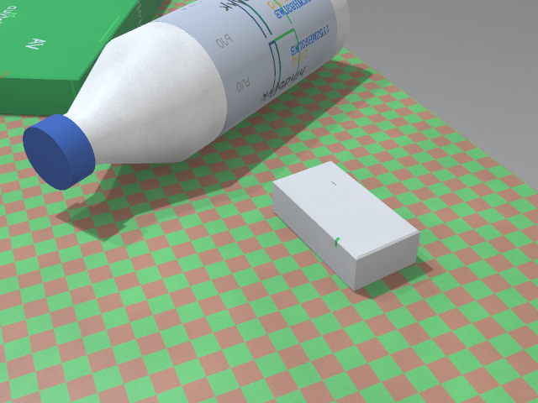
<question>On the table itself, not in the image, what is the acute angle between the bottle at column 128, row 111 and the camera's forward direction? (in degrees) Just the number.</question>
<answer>36</answer>
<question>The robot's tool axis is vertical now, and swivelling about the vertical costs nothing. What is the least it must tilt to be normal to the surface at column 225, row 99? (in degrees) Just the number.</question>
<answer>85</answer>
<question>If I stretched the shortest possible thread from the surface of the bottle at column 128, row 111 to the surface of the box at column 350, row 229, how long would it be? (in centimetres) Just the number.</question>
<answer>4.4</answer>
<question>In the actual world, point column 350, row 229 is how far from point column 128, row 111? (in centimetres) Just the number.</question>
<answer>10.9</answer>
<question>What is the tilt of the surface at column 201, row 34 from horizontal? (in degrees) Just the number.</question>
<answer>29</answer>
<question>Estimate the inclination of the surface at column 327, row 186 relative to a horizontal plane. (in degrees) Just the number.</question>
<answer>0</answer>
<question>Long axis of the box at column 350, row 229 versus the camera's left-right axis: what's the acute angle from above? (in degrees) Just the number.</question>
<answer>59</answer>
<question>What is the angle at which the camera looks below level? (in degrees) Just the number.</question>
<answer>37</answer>
